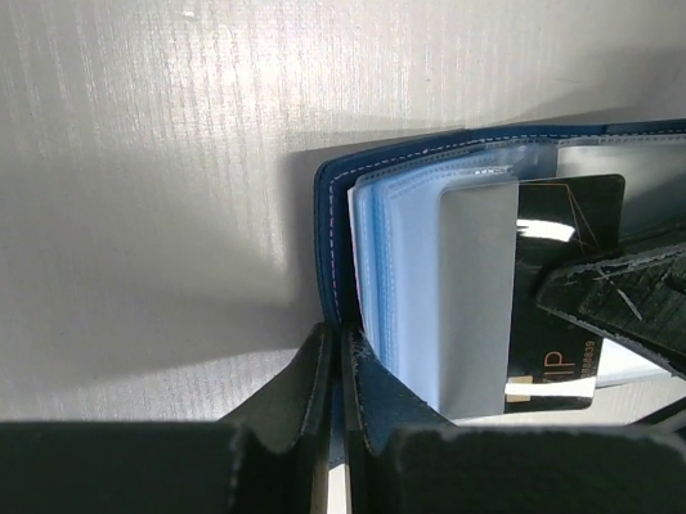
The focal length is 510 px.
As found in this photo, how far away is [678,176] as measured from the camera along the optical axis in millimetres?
152

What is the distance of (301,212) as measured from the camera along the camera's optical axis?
133 mm

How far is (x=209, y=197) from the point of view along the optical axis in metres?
0.122

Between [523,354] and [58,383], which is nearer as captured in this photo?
[58,383]

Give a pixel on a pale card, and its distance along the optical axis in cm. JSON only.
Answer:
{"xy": [478, 306], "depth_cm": 15.5}

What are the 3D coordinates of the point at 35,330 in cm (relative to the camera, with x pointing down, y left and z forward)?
(1.7, 7.1, 11.5)

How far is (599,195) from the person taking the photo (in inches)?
5.91

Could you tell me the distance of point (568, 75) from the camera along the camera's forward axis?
15.5 cm

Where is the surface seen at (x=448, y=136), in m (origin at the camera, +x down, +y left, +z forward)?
(-0.033, -0.028, 0.138)

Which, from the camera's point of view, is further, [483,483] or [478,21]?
[478,21]

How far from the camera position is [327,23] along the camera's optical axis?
0.119 metres

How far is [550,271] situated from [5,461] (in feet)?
0.493

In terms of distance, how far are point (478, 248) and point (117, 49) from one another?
0.104 m

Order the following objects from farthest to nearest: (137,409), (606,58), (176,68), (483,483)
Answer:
(606,58) > (137,409) > (176,68) > (483,483)

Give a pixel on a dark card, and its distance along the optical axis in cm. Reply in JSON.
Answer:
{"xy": [563, 345], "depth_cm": 16.5}

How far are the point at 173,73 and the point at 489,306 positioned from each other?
0.108 metres

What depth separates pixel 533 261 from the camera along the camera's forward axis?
0.153 m

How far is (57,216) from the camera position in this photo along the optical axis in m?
0.109
